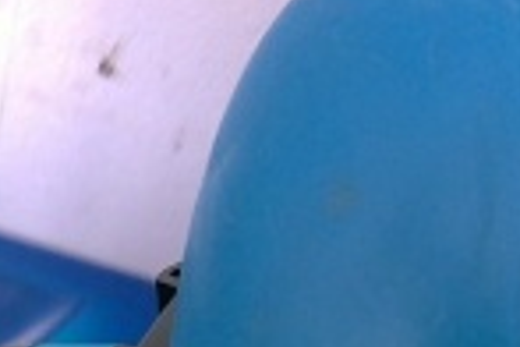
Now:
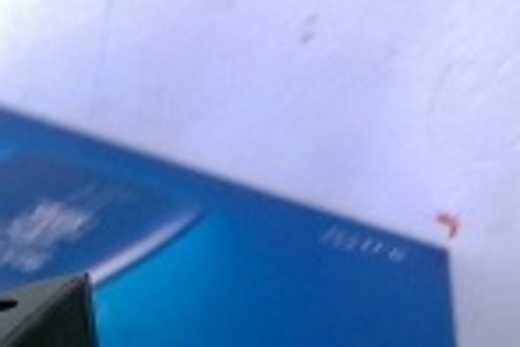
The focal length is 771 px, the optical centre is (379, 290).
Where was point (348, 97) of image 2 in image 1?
hidden
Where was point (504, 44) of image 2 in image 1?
hidden
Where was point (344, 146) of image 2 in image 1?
hidden
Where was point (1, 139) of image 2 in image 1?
out of view
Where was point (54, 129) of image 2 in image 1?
out of view
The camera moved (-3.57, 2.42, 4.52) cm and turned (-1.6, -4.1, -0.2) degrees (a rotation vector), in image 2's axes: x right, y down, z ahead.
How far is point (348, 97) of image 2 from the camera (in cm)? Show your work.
Match in image 1: hidden, so can't triangulate
Depth by eye ≈ 30.2 cm
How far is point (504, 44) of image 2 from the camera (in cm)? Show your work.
Match in image 1: hidden, so can't triangulate
Depth by eye ≈ 29.4 cm
